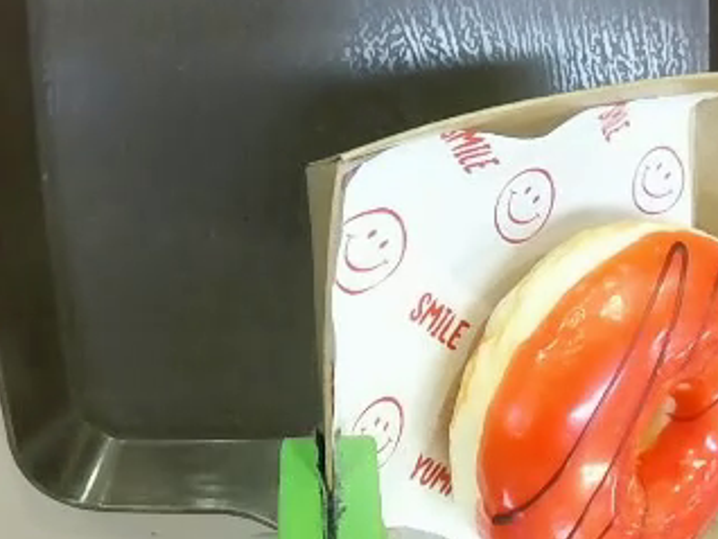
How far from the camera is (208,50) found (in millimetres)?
275

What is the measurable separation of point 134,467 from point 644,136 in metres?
0.232

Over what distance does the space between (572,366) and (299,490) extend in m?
0.064

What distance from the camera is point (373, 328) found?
157 millimetres

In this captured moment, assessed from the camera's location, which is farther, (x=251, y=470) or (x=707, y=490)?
(x=251, y=470)

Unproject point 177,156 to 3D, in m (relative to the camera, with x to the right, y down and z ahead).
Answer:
(-0.065, -0.040, 0.285)

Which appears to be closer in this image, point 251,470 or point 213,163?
point 213,163

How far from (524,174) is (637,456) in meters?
0.080

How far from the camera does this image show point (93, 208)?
0.290 meters

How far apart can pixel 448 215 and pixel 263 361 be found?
6.52 inches

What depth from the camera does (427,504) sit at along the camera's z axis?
0.579 ft

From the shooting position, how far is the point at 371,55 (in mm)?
276

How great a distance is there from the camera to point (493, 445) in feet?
0.537

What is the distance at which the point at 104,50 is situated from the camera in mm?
274

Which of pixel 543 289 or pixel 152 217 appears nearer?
pixel 543 289

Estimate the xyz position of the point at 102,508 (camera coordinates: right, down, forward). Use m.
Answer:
(-0.100, 0.094, 0.300)

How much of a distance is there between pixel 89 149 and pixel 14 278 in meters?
0.056

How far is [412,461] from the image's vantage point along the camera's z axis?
172mm

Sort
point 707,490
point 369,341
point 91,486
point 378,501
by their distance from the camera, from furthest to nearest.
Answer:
point 91,486 > point 707,490 > point 369,341 > point 378,501

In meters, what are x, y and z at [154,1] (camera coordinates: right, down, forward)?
(-0.072, -0.094, 0.270)

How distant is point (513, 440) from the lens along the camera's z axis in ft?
0.536

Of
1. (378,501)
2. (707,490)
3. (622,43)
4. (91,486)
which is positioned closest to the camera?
(378,501)

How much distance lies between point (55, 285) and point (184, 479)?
90 millimetres
